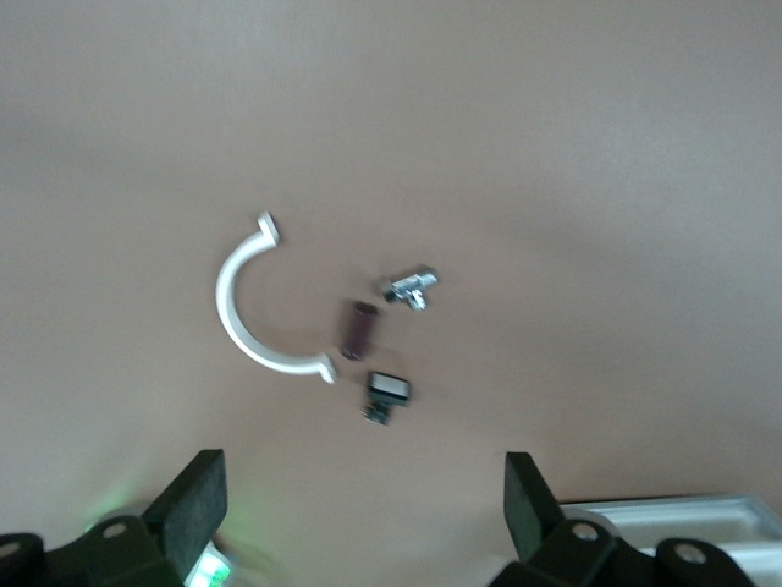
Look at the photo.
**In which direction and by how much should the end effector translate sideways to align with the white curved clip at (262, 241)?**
Something like 12.8 cm left.

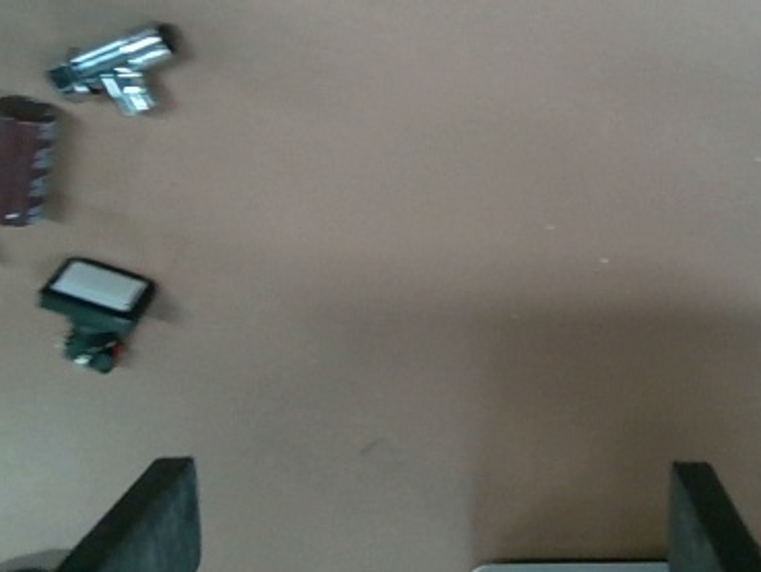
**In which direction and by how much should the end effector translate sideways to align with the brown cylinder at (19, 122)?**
Something like 21.5 cm left.

